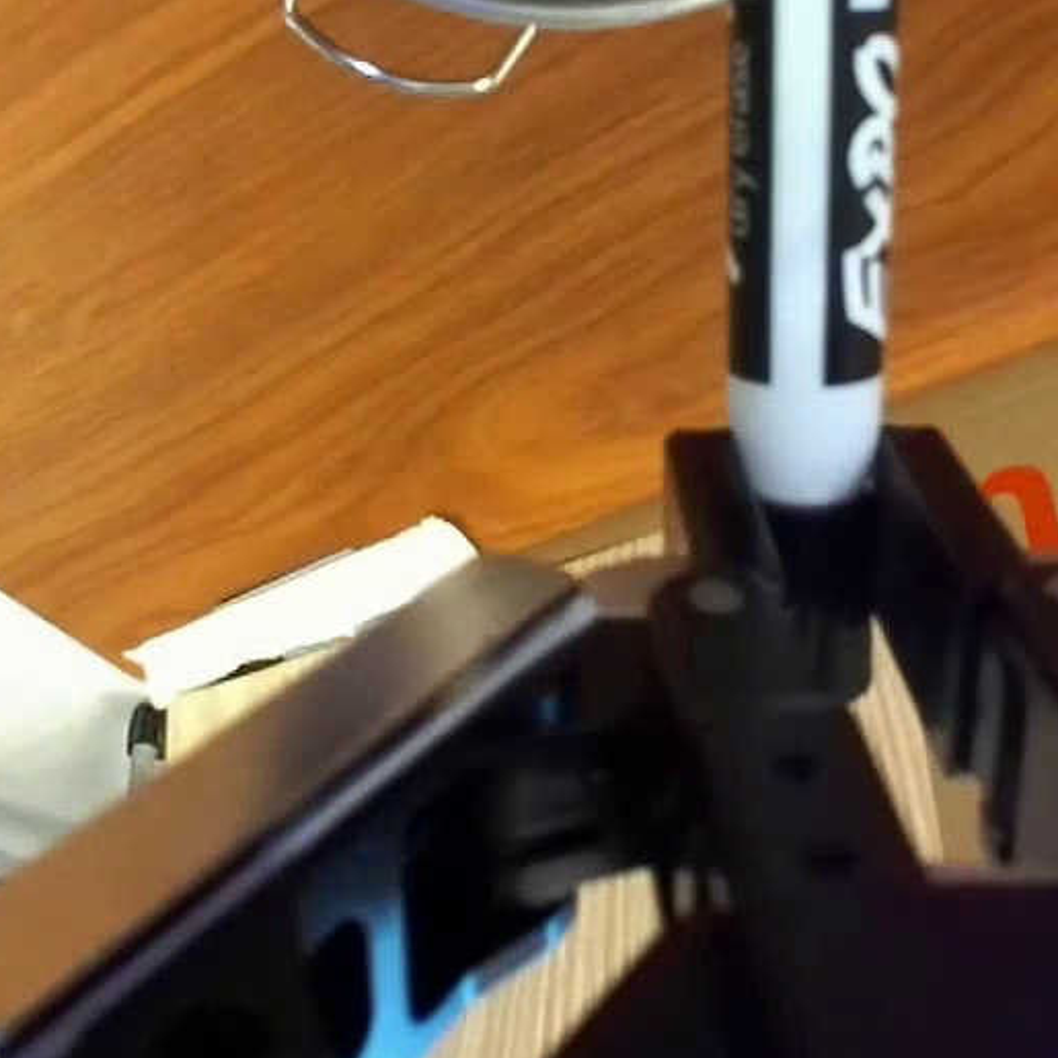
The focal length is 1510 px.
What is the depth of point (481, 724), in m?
0.114
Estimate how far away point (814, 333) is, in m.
0.153
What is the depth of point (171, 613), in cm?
40.6
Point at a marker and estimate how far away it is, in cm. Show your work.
Pixel: (787, 401)
Edge pixels: (729, 61), (895, 62)
Size in pixels = √((895 - 729)² + (62 - 61)²) = 166 px
Actual size ≈ 1.6 cm
Depth = focal length · actual size / size in pixels = 1510 · 1.6 / 166 = 14.6 cm
